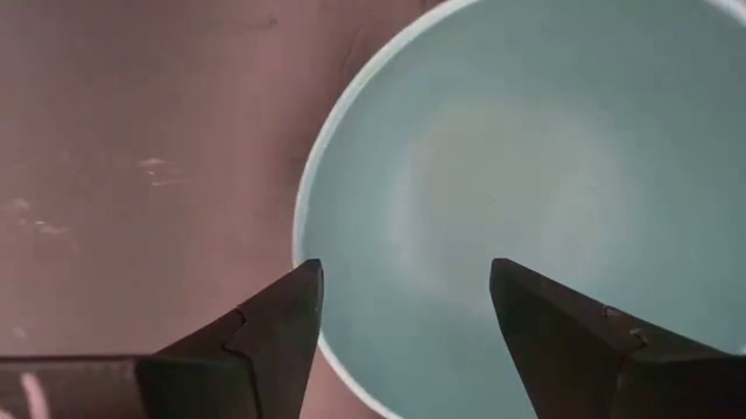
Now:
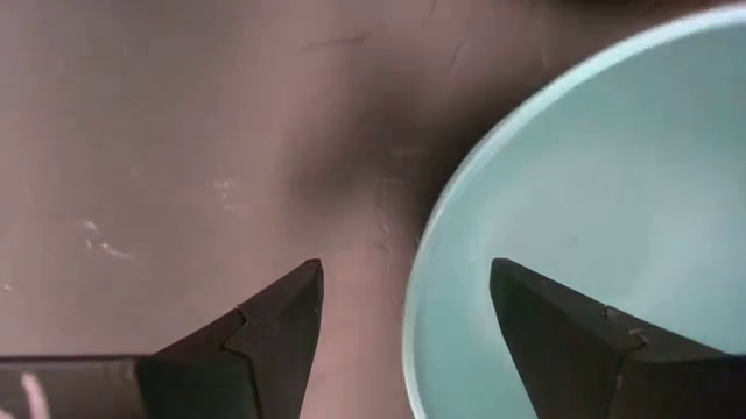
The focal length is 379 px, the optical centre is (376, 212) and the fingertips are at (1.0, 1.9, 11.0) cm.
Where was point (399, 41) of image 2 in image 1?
[307, 24]
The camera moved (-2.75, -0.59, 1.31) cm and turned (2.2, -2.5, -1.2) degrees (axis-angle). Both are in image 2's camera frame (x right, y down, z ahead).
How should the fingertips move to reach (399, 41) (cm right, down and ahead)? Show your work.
In image 1: (307, 24)
Lens distortion: small
With the camera's turn undone = (307, 24) rotated by (-2.2, 2.5, 1.2) degrees = (329, 42)
Shift in x = 329 − 399 = -70 px
Pixels from centre = 329 − 376 = -47 px
Depth = (focal length × move right − pixels from centre × move ahead) / shift = (379 × (-2.75) − (-47) × 1.31) / (-70) = (-1042.25 − (-61.57)) / (-70) = -980.68 / (-70) = 14.0 cm
Right of the camera = (x − centre x) × depth / focal length = (399 − 376) × 14.0 / 379 = 0.8 cm
Down from the camera = (y − centre y) × depth / focal length = (41 − 212) × 14.0 / 379 = -6.3 cm
From the fingertips = (right, down, depth) − fingertips = (0.8, -6.3, 14.0) − (1.0, 1.9, 11.0) = (-0.2, -8.2, 3.0) cm
Is that point where the fingertips would close? no
